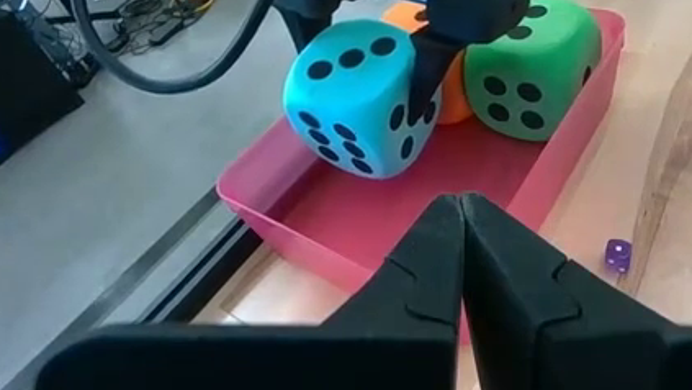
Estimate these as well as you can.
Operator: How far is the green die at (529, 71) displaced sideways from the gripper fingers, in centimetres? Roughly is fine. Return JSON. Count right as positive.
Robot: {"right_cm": 7}
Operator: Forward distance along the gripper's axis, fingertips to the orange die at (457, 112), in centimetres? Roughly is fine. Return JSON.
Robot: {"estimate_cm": 29}
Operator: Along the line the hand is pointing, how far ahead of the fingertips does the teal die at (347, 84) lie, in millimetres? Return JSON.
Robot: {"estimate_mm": 208}
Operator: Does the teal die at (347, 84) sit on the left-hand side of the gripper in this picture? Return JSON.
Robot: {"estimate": true}
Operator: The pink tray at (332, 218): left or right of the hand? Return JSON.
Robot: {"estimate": "left"}
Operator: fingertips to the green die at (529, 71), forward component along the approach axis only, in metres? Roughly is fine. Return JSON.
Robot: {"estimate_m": 0.24}
